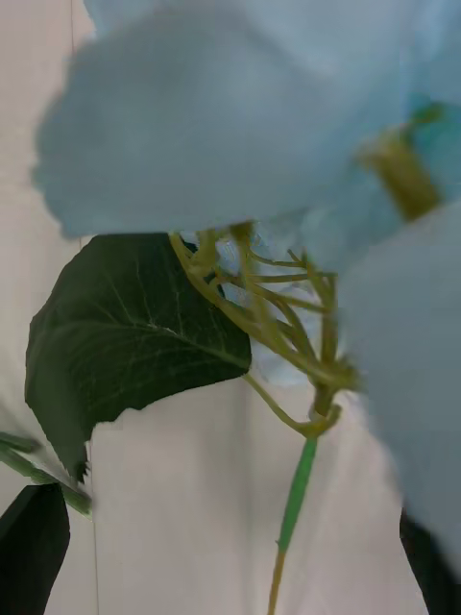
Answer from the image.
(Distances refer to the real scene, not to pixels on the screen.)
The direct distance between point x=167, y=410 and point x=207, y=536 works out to 6 cm.
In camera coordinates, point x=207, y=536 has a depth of 16 cm.
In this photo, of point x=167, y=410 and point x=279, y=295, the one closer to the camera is point x=279, y=295.
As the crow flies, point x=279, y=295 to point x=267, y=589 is 13 cm.
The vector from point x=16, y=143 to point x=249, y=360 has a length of 12 cm.
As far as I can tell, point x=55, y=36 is 13 cm from the camera.
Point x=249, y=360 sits 13 cm from the camera.
